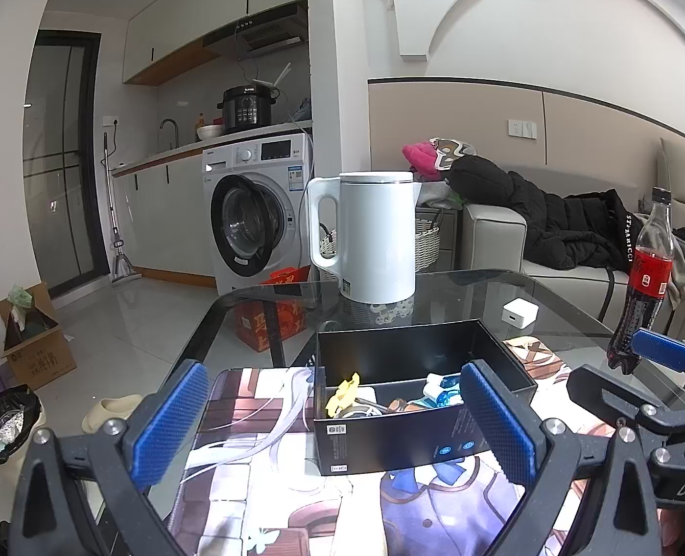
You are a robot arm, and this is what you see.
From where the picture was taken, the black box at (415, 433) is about one hundred ninety-three millimetres away.
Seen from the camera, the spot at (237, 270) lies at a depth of one thousand three hundred eighty-six millimetres.
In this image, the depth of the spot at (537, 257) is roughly nine hundred fourteen millimetres.
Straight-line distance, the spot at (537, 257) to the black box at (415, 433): nine hundred eighty-seven millimetres.
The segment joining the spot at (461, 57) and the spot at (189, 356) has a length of one thousand eight hundred eighty-nine millimetres.
